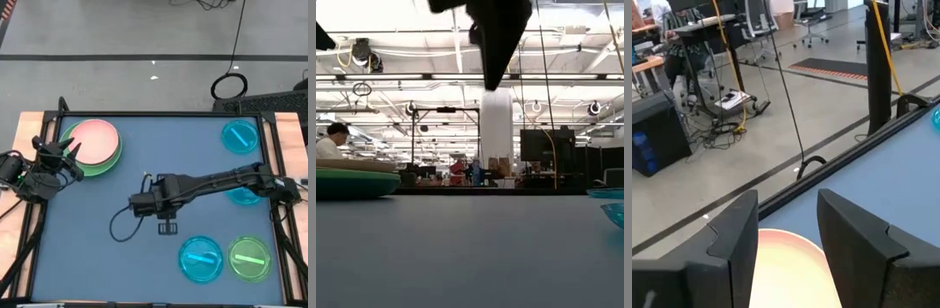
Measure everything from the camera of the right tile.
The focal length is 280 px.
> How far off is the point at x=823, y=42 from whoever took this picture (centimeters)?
508
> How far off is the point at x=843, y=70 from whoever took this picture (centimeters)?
374
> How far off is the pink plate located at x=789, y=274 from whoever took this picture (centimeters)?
34
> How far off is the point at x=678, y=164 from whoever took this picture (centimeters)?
232
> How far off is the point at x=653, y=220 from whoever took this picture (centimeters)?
177
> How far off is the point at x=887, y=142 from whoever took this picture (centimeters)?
62
